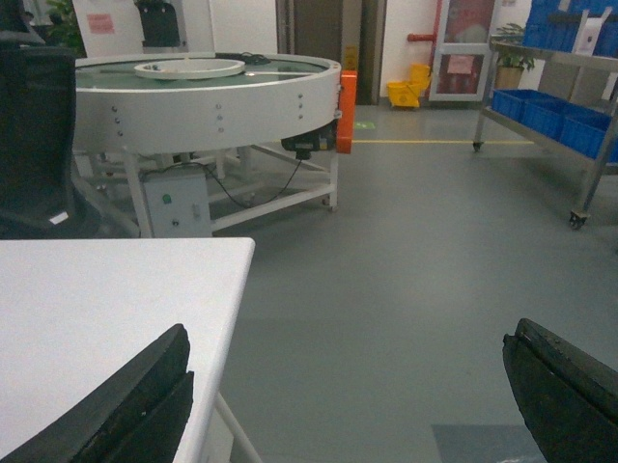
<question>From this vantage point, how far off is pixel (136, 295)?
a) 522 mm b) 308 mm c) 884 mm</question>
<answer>a</answer>
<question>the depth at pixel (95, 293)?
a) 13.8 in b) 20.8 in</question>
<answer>b</answer>
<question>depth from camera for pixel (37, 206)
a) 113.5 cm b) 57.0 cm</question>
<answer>a</answer>
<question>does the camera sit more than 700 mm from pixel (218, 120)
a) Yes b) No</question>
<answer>a</answer>
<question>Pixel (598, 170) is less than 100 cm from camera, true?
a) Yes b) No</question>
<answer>b</answer>
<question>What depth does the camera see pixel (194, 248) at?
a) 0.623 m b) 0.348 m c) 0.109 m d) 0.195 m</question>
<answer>a</answer>
